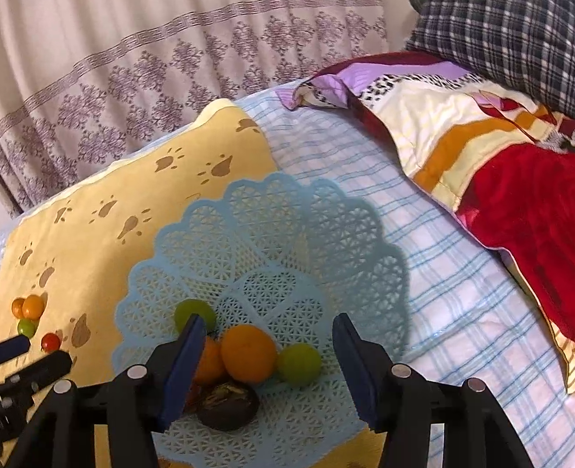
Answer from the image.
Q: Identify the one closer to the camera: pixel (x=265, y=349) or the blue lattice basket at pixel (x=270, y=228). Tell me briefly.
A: Pixel (x=265, y=349) is nearer.
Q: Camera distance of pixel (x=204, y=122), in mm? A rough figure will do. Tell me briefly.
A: 475 millimetres.
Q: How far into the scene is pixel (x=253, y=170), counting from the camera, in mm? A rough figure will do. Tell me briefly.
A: The depth is 337 millimetres.
